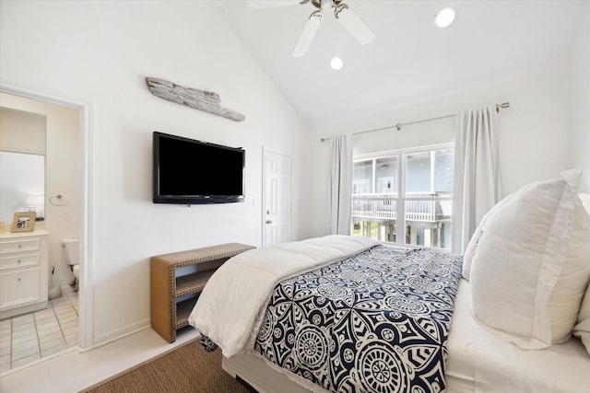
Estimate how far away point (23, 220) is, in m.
2.613
